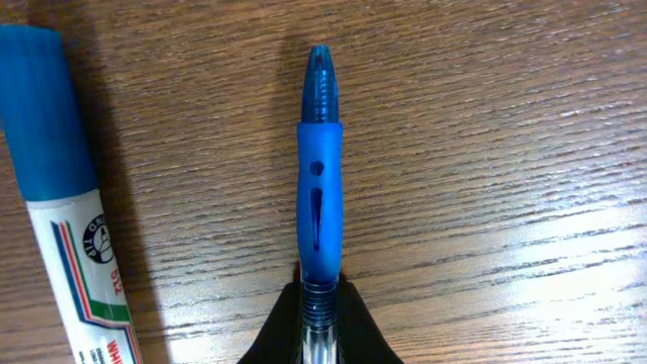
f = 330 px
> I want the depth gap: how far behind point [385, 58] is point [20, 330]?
about 0.028m
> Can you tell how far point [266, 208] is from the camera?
about 0.094m
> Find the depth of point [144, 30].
about 0.081m
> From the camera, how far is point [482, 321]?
about 0.101m
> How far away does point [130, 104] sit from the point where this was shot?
about 0.087m
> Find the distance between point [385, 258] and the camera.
about 0.097m
